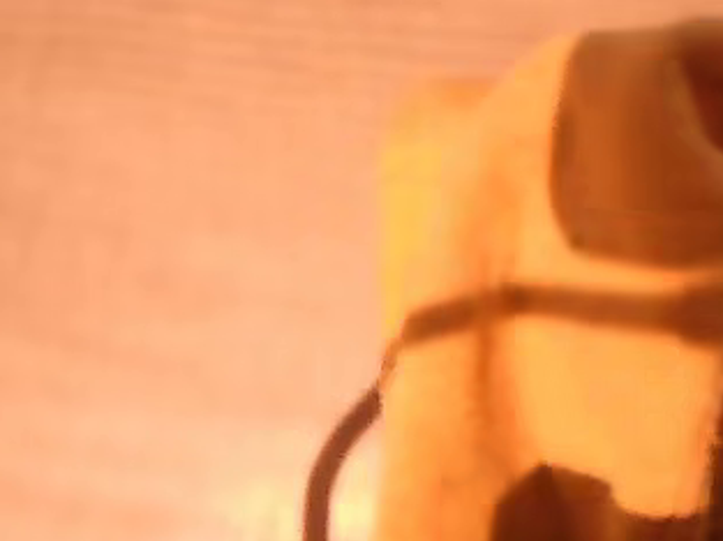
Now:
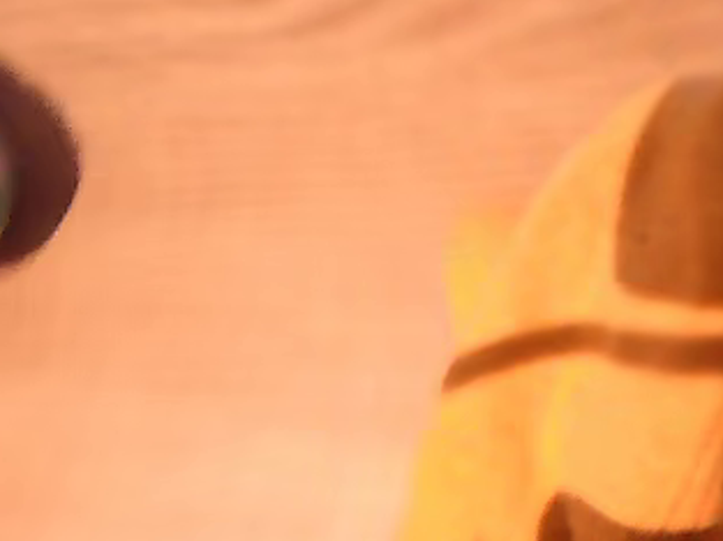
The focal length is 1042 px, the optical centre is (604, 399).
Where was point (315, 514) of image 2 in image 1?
[160, 498]
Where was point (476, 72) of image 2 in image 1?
out of view
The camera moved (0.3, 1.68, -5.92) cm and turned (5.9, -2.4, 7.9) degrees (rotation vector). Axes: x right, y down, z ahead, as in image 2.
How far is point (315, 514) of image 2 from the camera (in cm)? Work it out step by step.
In image 1: (160, 498)
Lens distortion: small
Corrected for the turn = (160, 498) rotated by (-5.9, 2.4, -7.9) degrees = (228, 663)
Parallax in y = 663 - 514 = 149 px
Pixels from centre = 663 - 399 = 264 px
Depth = (focal length × move down - pixels from centre × move ahead) / parallax = (1042 × 1.68 - 264 × (-5.92)) / 149 = (1750.56 - (-1562.88)) / 149 = 3313.44 / 149 = 22.2 cm
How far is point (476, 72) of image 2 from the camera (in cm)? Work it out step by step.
In image 1: out of view, so can't triangulate
Estimated depth ≈ 23.3 cm
